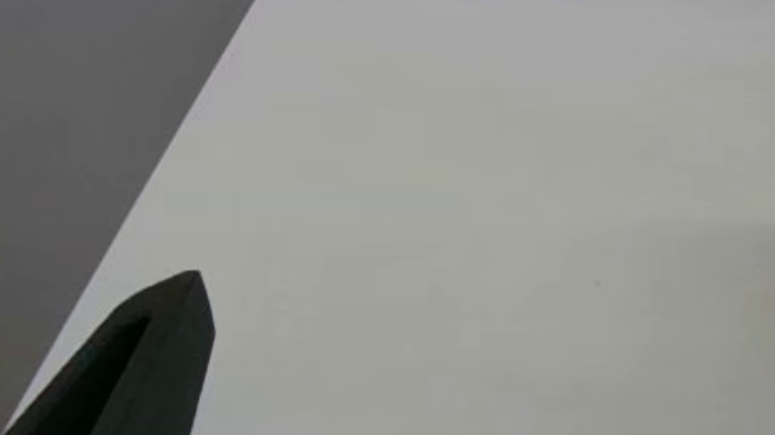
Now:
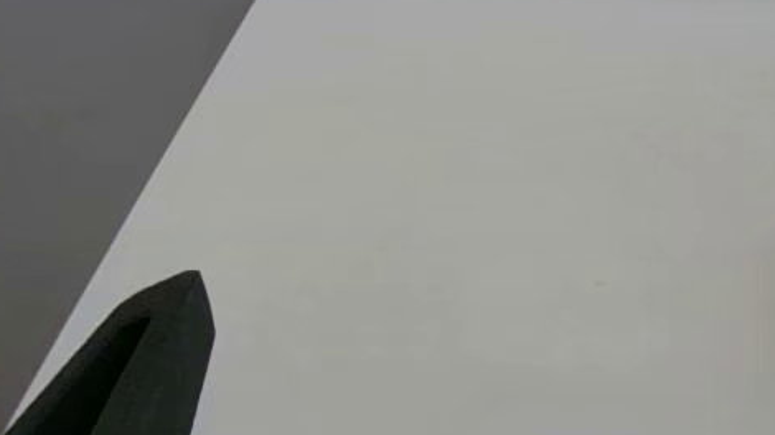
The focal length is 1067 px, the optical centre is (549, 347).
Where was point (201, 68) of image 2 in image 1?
[200, 68]
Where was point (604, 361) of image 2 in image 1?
[602, 362]
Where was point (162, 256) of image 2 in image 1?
[160, 258]
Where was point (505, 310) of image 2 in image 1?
[503, 311]
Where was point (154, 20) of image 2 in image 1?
[152, 20]
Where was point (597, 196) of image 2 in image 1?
[596, 197]
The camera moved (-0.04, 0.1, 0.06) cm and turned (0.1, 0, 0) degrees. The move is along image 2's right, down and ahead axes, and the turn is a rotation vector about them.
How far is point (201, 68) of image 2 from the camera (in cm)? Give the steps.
Same point in image 1: (200, 68)
Lens distortion: small
Corrected for the turn = (200, 68) rotated by (-0.1, 0, 0) degrees = (200, 70)
Parallax in y = 70 − 68 = 2 px, too small to triangulate
Depth ≈ 79.3 cm
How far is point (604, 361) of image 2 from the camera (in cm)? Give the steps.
Same point in image 1: (602, 362)
Lens distortion: small
Corrected for the turn = (602, 362) rotated by (-0.1, 0, 0) degrees = (602, 364)
Parallax in y = 364 − 361 = 3 px, too small to triangulate
Depth ≈ 42.5 cm
